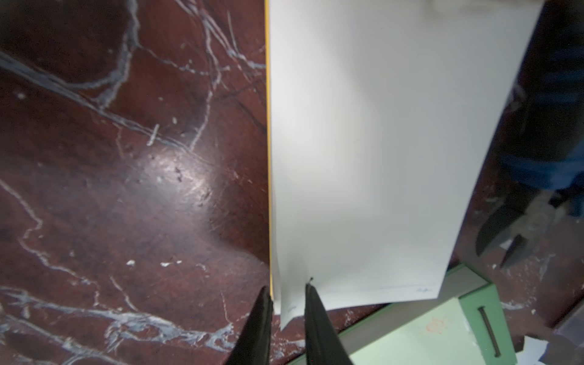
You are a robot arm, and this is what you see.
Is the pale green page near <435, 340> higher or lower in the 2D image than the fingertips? lower
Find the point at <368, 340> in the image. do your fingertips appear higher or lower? higher
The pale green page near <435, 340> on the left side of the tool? no
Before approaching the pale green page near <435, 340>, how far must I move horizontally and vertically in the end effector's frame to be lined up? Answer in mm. 92 millimeters right, 53 millimeters down
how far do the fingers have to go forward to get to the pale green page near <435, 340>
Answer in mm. approx. 11 millimeters
